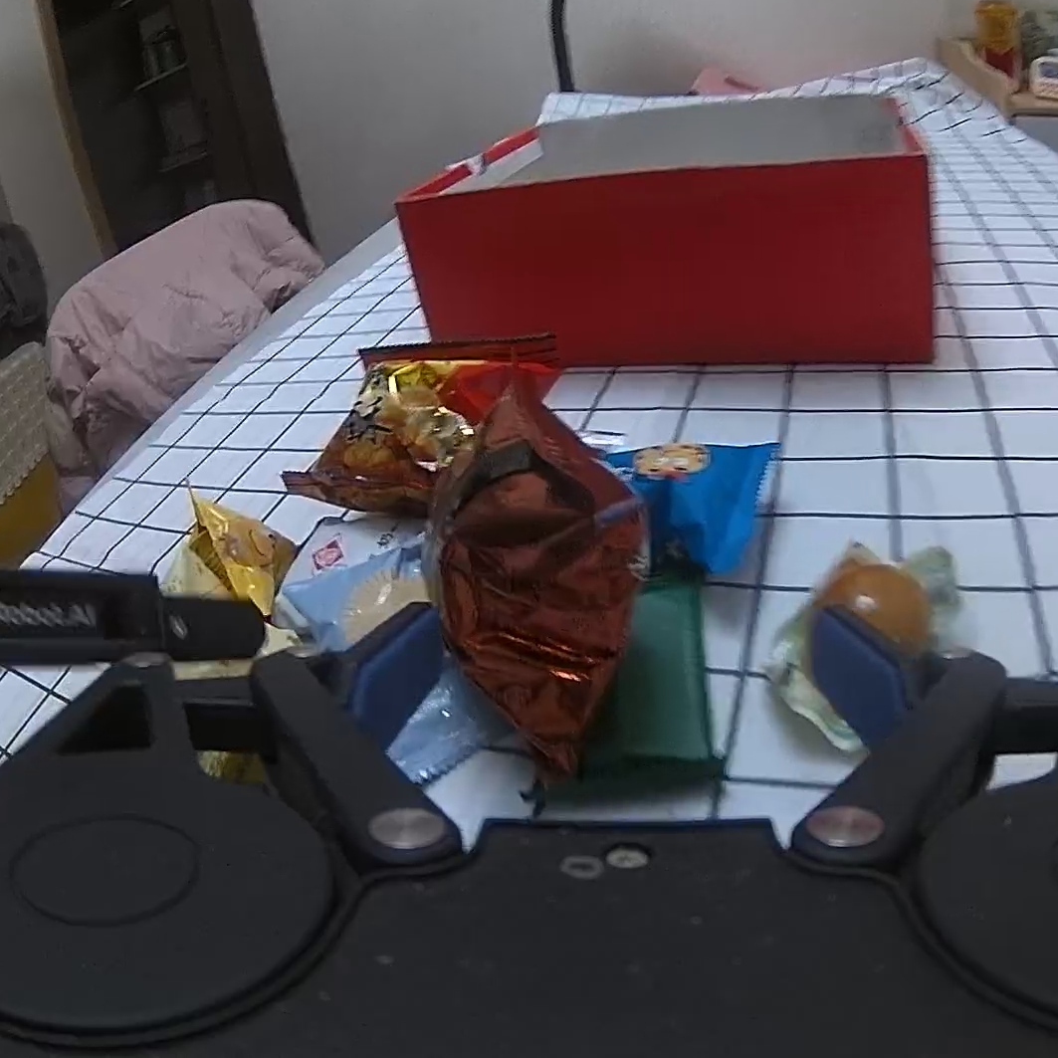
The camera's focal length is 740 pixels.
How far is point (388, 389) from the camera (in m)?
0.283
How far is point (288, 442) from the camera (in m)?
0.395
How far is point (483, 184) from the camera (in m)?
0.460
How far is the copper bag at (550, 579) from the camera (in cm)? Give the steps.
True span ≈ 5.7 cm
Edge pixels: (432, 529), (632, 614)
Span in the image = √((632 − 432)² + (614 − 529)²) = 217 px
Distance from the camera = focal length × true span ÷ span in the image = 740 × 5.7 ÷ 217 = 19.4 cm
